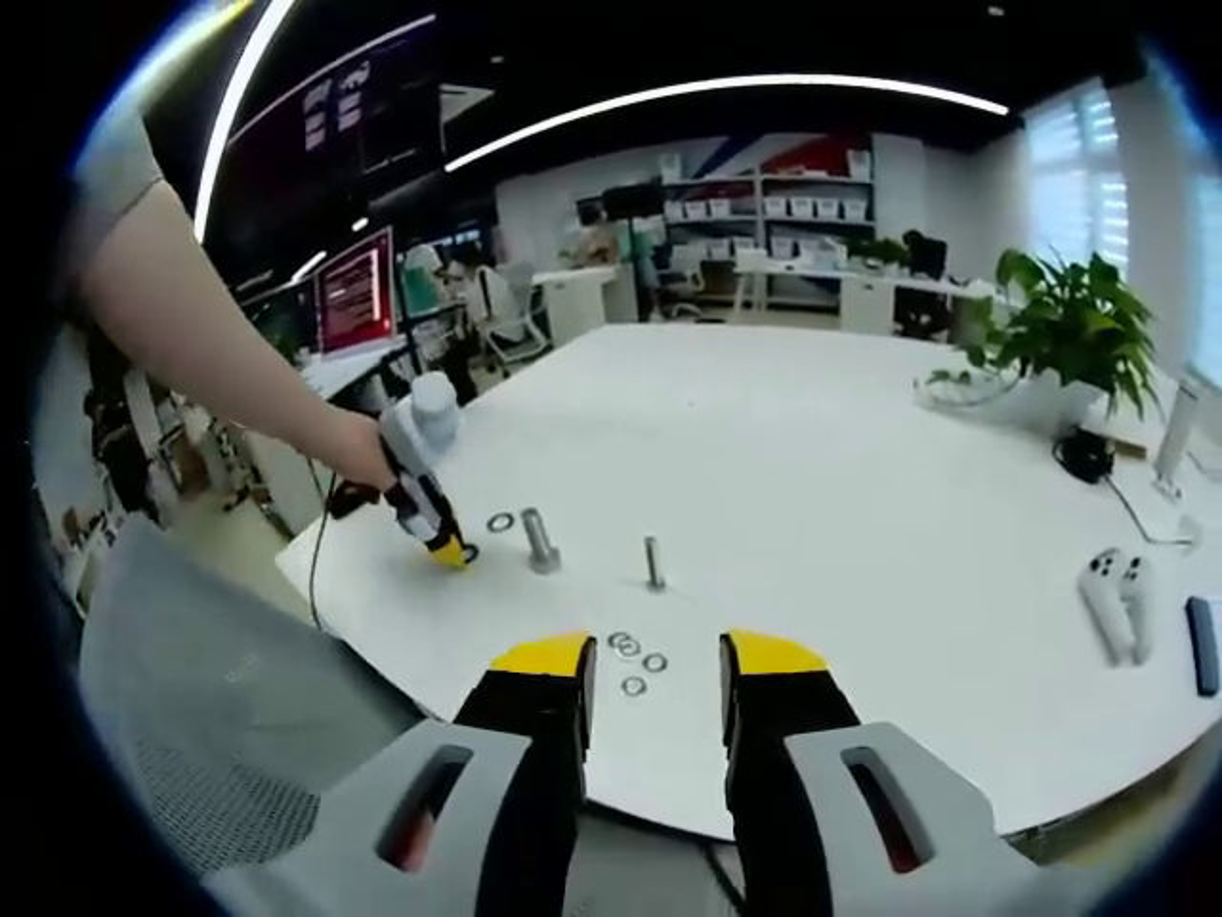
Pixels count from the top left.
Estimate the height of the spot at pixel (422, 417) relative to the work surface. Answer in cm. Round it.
18 cm
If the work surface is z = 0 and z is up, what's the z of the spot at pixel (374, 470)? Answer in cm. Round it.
15 cm
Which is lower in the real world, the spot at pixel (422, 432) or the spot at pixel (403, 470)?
the spot at pixel (403, 470)
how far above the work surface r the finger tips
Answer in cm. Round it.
17 cm
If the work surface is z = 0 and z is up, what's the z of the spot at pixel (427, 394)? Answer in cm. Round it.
19 cm
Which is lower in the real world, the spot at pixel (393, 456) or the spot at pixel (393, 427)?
the spot at pixel (393, 456)
